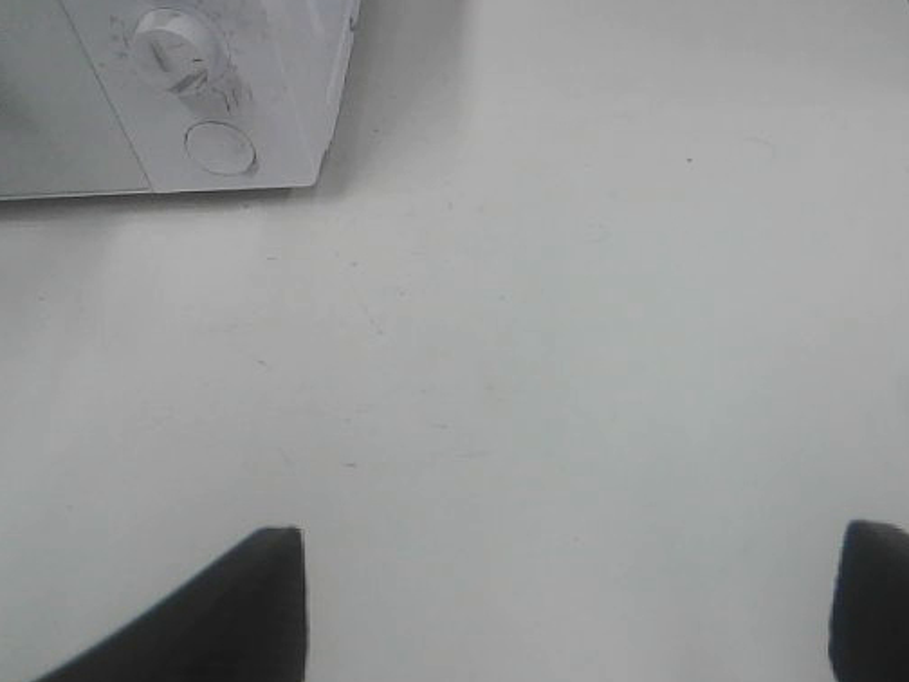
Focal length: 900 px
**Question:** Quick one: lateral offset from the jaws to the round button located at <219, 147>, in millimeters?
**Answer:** left: 181 millimeters

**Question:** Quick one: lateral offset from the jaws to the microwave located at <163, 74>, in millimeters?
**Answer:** left: 188 millimeters

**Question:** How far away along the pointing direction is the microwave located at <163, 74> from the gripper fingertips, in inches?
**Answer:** about 14.1 inches

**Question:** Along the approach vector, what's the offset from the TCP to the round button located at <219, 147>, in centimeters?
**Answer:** about 40.0 centimeters

